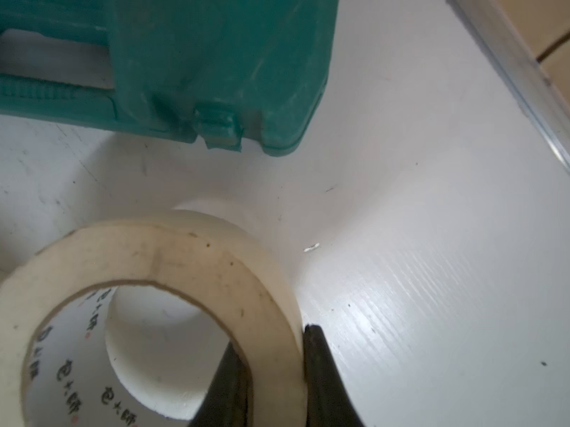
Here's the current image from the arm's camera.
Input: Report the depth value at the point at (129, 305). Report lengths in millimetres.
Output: Its depth is about 128mm.
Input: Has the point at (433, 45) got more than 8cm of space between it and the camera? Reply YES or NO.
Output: YES.
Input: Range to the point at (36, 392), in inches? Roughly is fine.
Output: Around 3in.
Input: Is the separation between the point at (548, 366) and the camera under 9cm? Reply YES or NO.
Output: NO.
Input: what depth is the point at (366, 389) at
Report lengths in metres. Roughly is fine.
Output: Estimated at 0.14m.
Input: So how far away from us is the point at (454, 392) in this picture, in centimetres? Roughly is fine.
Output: It's roughly 15cm from the lens.
